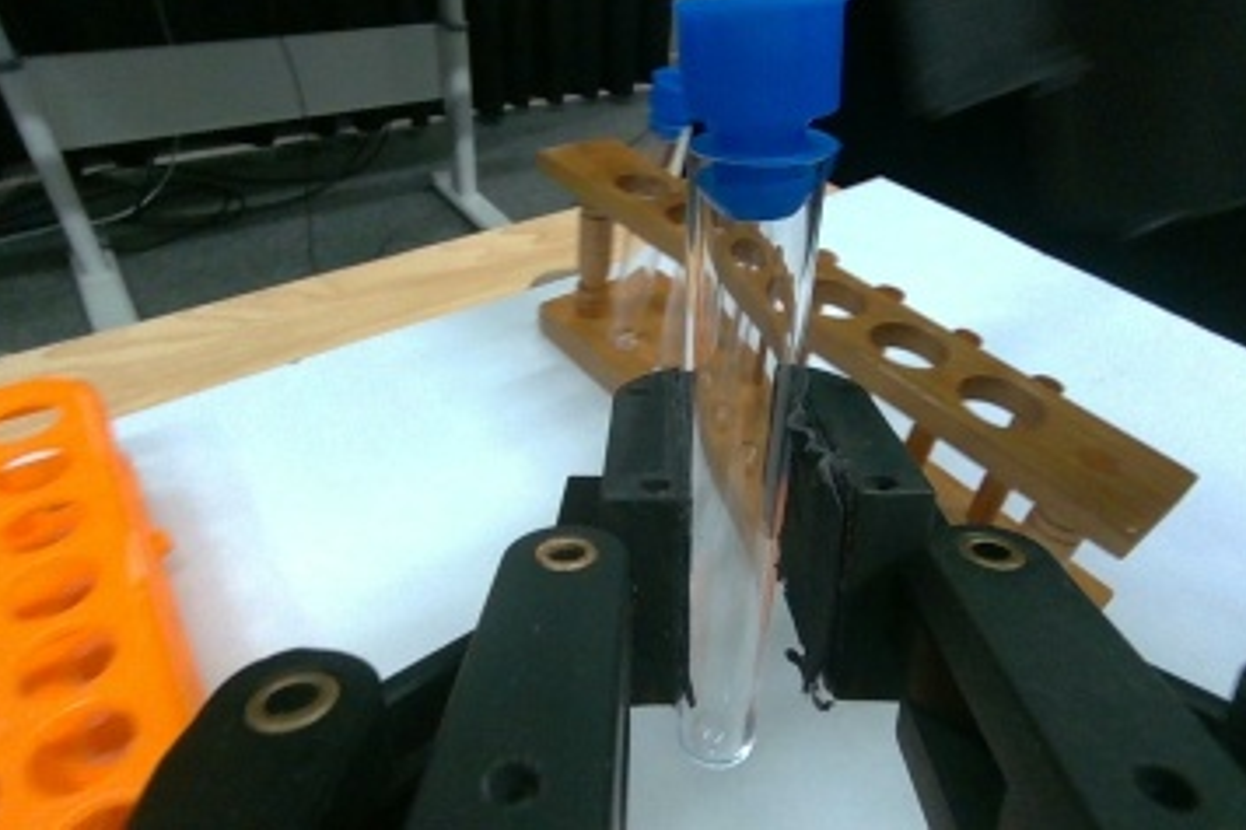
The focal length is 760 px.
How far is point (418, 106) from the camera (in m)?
2.090
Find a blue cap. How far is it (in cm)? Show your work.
Position in the image: (757, 36)
Endpoints: (691, 105), (838, 105)
Size in pixels = 838 − 691 = 147 px
Actual size ≈ 1.2 cm
Depth = focal length × actual size / size in pixels = 760 × 1.2 / 147 = 6.2 cm
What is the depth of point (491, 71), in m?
2.169
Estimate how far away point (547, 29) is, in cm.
220.3
